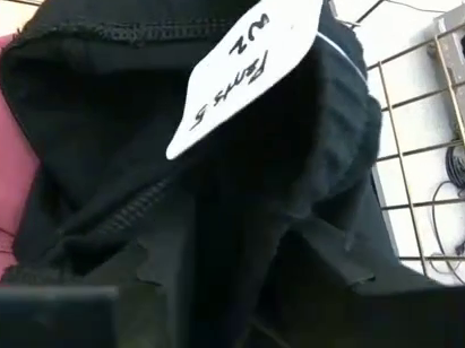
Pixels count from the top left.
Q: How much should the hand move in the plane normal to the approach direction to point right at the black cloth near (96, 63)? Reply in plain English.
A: To line the gripper up with the black cloth near (96, 63) in its own frame, it should move 0.042 meters to the left and 0.039 meters up.
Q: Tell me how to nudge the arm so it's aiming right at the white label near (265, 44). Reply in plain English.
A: Shift 0.007 meters to the right and 0.048 meters up.
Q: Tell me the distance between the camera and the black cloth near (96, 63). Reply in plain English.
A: Roughly 0.118 meters.
